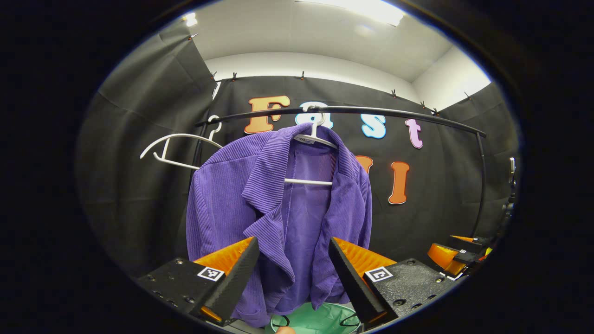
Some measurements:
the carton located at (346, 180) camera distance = No carton visible
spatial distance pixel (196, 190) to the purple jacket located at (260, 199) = 0.089 m
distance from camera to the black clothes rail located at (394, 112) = 0.250 m
